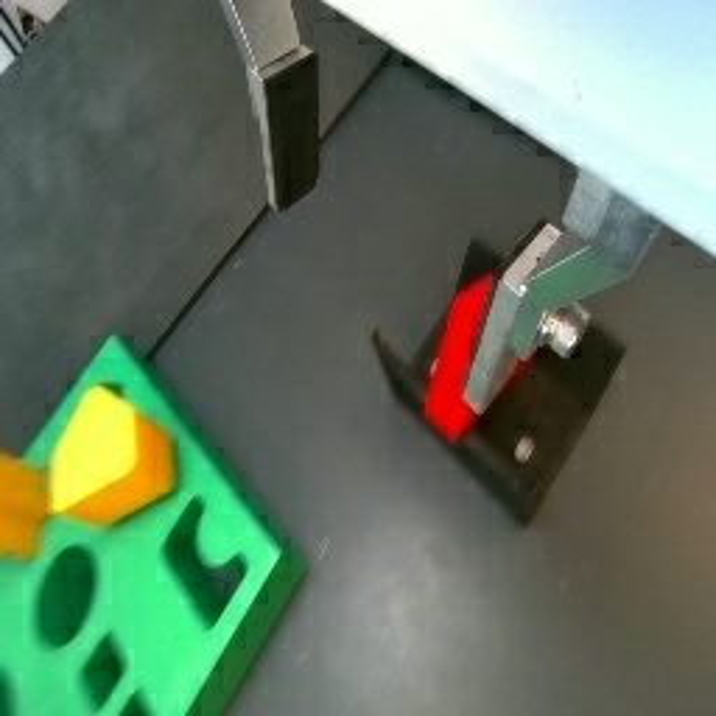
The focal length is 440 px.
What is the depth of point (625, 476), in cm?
28.5
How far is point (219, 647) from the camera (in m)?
0.270
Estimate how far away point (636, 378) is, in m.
0.303
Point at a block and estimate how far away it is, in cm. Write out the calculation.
Position in the image: (110, 460)
Endpoints: (60, 439), (161, 493)
Apparent span = sqrt((161 - 60)^2 + (493 - 439)^2) = 115 px
Actual span ≈ 7.3 cm
Depth = focal length * actual span / apparent span = 440 * 7.3 / 115 = 27.9 cm
